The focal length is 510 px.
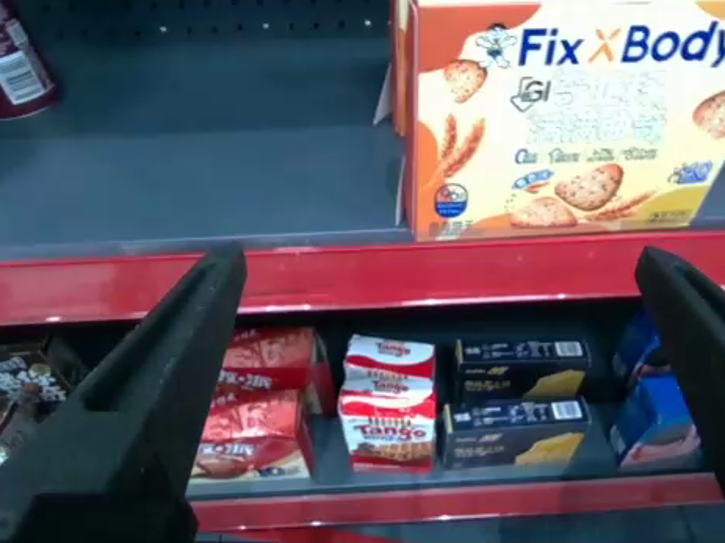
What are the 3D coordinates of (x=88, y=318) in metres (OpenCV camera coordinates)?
(-0.178, 0.031, 0.353)

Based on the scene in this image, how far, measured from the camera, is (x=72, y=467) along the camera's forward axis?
67 millimetres

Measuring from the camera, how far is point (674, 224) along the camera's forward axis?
0.313 metres

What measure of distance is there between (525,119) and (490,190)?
4.7cm

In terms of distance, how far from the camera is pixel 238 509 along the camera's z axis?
0.665 metres

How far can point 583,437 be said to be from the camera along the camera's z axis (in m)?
0.670

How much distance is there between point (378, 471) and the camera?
66.7 cm

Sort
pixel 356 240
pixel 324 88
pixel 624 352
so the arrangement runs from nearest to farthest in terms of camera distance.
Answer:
pixel 356 240, pixel 324 88, pixel 624 352

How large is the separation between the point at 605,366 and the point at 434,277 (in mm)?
432

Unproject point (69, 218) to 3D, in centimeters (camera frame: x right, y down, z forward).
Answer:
(-19.1, -3.5, 35.7)

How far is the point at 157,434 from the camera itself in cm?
7.8

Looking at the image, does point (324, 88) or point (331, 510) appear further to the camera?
point (331, 510)

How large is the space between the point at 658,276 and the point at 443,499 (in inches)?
25.08

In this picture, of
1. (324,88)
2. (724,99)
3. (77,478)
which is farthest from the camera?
(324,88)

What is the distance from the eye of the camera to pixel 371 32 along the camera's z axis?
0.554m

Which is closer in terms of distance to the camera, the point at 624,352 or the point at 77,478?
the point at 77,478

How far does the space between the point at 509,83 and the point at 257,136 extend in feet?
0.772

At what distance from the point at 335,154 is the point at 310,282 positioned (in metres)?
0.107

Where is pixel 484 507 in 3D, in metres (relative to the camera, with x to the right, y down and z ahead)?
(0.164, 0.317, 0.679)

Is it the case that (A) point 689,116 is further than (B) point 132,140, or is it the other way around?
(B) point 132,140

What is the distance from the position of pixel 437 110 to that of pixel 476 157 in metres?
0.037

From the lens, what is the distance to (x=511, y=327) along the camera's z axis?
2.118ft

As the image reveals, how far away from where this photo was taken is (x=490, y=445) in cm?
62.6
